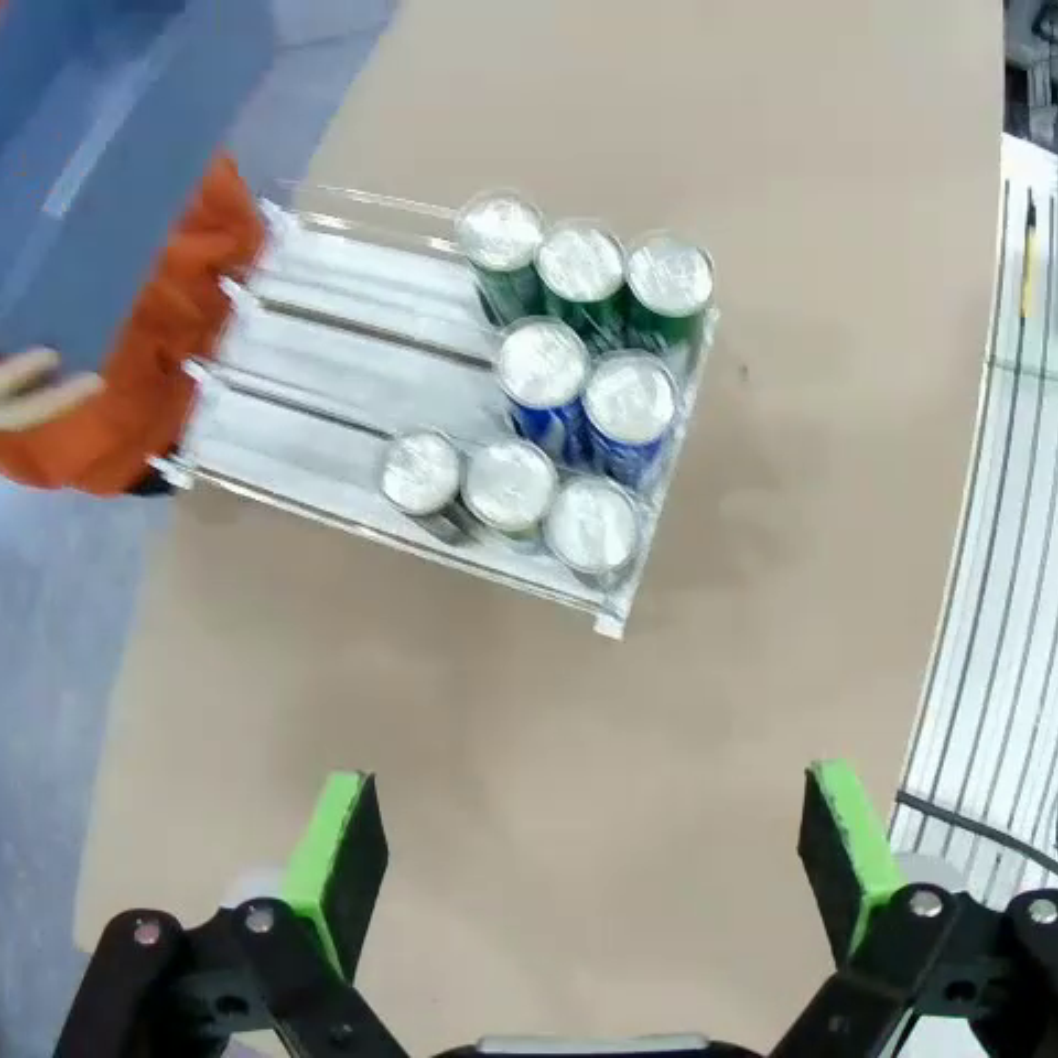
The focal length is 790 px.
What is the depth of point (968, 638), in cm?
66.7
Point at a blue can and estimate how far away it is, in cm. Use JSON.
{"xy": [543, 362], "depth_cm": 43.4}
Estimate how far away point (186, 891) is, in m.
0.525
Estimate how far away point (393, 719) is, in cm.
54.6
